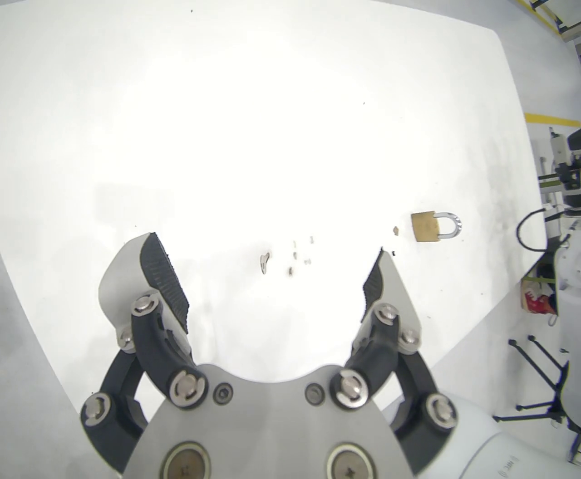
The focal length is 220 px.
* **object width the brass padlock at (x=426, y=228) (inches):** 1.6
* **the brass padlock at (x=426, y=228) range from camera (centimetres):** 31.0
